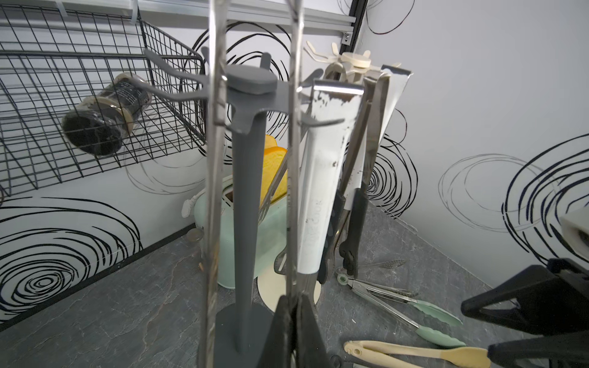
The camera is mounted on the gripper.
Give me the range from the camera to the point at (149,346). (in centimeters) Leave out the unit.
33.5
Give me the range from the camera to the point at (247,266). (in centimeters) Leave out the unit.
18.6
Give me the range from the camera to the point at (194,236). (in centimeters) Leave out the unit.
49.1
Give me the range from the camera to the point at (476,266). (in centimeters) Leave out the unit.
58.0
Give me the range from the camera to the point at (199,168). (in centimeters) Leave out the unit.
48.2
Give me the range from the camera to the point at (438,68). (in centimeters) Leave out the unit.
49.1
